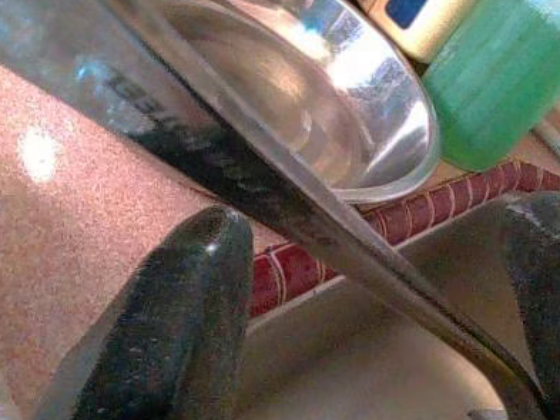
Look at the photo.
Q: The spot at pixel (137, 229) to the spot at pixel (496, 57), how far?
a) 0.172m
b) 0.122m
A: a
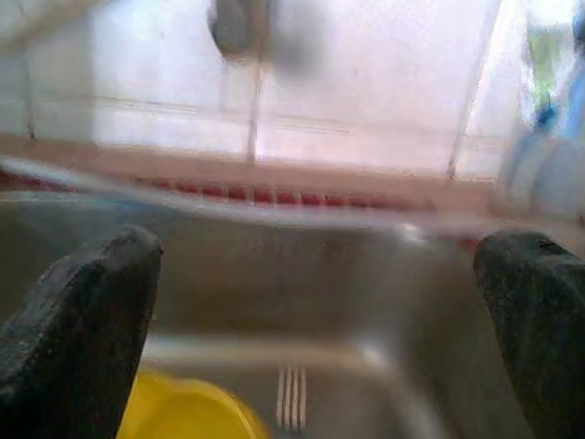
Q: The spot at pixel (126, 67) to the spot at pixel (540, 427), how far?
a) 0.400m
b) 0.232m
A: a
